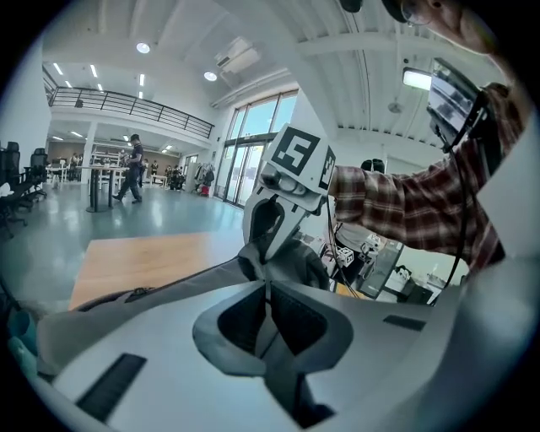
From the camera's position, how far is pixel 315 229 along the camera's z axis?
2.785 metres

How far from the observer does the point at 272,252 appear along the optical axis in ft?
0.612

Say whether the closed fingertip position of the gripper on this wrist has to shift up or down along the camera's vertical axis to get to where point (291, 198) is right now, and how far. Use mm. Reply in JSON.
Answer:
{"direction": "up", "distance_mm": 81}

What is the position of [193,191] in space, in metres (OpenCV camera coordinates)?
(-3.710, -1.292, 5.655)

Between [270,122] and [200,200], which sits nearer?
[270,122]

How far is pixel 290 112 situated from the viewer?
3.373m

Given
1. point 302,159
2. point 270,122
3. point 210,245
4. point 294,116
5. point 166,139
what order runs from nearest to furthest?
point 302,159 → point 210,245 → point 294,116 → point 270,122 → point 166,139

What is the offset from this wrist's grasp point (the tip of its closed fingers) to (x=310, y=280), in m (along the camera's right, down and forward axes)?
(0.060, 0.048, 0.078)

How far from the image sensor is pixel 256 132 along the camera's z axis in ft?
13.807

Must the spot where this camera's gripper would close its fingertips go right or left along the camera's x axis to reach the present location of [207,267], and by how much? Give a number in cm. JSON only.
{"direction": "left", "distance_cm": 28.1}

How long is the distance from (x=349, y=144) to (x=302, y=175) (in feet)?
10.248

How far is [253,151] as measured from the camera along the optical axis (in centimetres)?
430.1

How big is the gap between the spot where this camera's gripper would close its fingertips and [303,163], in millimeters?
130

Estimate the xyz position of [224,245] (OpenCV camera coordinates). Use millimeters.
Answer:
(-276, 174, 759)

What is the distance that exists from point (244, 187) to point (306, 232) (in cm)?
287.2

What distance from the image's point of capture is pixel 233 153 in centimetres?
490.2

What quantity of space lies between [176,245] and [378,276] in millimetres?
3091

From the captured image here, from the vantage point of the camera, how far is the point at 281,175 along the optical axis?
0.574 ft

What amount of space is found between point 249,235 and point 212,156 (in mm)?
6583

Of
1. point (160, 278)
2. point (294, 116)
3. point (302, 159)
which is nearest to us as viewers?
point (302, 159)

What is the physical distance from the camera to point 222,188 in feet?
17.441

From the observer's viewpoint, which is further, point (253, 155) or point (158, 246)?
point (253, 155)

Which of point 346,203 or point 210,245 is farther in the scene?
point 210,245

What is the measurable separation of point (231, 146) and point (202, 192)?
8.129 feet

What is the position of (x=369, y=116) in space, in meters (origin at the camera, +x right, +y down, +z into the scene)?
(1.773, -1.816, 1.530)

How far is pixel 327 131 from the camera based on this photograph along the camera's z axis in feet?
7.336

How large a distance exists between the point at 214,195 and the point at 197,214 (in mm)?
2705
